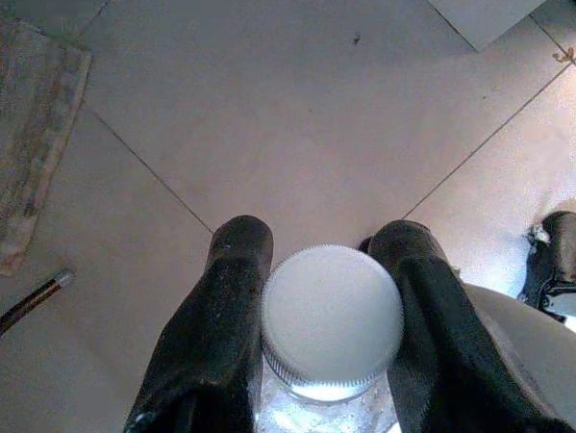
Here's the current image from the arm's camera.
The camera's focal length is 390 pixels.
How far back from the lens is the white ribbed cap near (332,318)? around 2.9 inches
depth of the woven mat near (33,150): around 27.4 inches
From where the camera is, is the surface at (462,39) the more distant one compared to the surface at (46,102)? no
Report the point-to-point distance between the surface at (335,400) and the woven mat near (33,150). around 31.1 inches
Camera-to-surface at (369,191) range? around 24.3 inches
